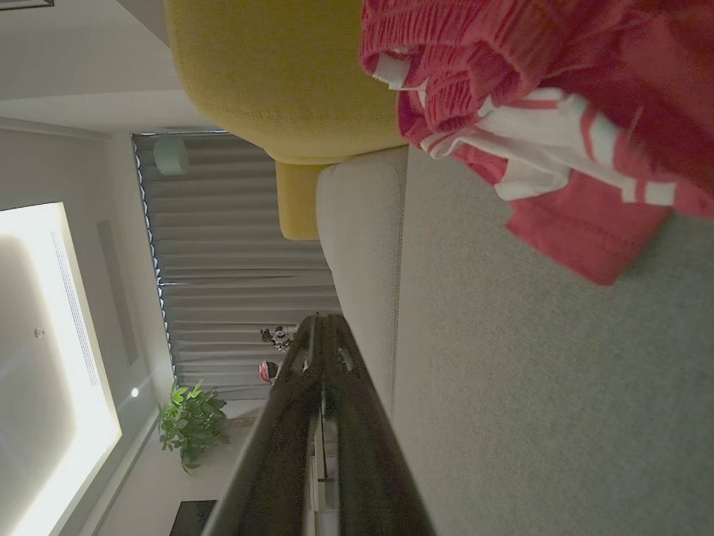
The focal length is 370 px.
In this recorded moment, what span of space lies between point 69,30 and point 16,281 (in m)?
1.716

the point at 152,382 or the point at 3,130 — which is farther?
the point at 152,382

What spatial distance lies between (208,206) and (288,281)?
3.720 ft

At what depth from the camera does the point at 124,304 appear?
3552mm

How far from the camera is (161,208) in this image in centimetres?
363.9

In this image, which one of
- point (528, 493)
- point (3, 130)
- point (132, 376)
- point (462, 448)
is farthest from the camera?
point (132, 376)

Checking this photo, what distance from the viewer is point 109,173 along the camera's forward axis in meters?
3.411

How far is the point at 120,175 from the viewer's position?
3.437m

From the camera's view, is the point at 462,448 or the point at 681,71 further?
the point at 462,448

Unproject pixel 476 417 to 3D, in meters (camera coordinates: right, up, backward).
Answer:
(0.078, -0.097, -0.239)

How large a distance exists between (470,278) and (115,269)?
4060 mm

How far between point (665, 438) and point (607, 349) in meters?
0.035

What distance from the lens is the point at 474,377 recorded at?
0.789 feet

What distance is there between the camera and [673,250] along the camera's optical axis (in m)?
0.124

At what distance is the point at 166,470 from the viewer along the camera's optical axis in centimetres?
307.5

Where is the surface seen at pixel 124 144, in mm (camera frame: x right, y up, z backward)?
(-2224, 1187, -3382)

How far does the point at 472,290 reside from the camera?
9.61 inches

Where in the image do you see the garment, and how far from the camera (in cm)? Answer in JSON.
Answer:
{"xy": [573, 112], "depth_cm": 11.0}
